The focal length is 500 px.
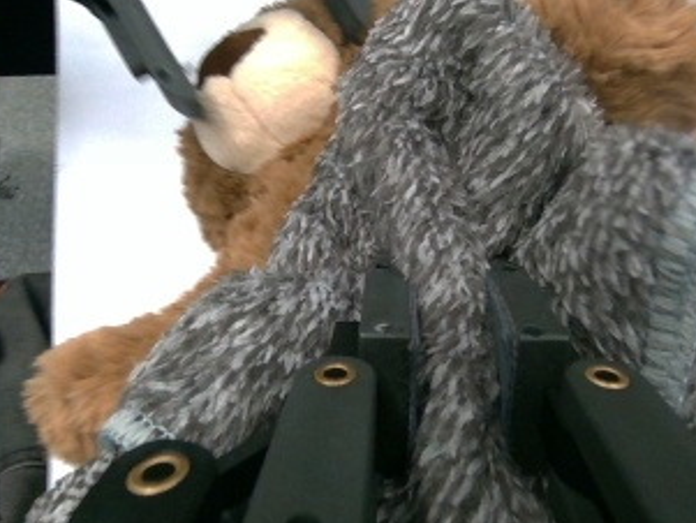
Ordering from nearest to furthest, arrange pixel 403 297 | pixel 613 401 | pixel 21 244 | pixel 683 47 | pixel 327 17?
pixel 613 401
pixel 403 297
pixel 683 47
pixel 327 17
pixel 21 244

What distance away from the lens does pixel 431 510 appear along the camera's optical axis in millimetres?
71

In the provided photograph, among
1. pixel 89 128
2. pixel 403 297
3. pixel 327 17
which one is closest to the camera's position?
pixel 403 297

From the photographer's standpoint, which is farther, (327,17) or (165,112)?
(165,112)

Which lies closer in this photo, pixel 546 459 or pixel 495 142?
pixel 546 459

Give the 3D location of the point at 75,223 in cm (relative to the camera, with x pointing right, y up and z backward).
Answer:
(-14.4, 2.0, -27.9)

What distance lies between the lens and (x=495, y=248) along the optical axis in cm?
9.4

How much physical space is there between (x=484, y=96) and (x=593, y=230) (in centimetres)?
3.3

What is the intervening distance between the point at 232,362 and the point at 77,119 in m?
0.306

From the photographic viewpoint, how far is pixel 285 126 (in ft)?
0.573

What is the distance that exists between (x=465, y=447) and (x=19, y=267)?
1252 mm

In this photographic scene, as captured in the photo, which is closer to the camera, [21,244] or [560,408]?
[560,408]

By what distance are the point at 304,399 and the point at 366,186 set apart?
0.154 ft

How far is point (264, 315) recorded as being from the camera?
9.1 centimetres

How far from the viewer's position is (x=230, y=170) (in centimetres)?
18.6

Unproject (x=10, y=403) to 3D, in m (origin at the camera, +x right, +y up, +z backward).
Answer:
(-0.191, -0.081, -0.302)

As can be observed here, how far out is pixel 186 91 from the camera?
161 millimetres

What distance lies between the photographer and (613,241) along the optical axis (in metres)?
0.082

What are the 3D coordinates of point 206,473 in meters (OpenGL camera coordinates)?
(-0.015, -0.023, -0.057)

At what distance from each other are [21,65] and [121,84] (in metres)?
1.024

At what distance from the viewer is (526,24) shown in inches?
3.88

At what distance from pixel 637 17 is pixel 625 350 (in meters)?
0.104

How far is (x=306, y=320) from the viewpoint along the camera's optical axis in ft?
0.299
